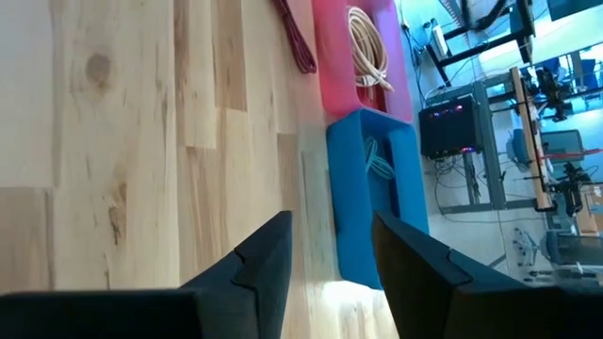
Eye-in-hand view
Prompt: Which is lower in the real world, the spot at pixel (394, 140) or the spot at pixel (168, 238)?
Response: The spot at pixel (168, 238) is lower.

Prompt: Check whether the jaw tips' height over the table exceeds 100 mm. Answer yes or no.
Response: yes

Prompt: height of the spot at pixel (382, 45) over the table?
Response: It's 37 mm up.

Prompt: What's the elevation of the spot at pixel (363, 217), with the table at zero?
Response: It's 52 mm up.

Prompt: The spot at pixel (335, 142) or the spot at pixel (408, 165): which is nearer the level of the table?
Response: It's the spot at pixel (335, 142).

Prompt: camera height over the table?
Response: The camera is at 287 mm.

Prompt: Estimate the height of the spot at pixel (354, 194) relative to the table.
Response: It's 41 mm up.

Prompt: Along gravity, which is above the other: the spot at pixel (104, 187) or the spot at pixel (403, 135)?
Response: It's the spot at pixel (403, 135).

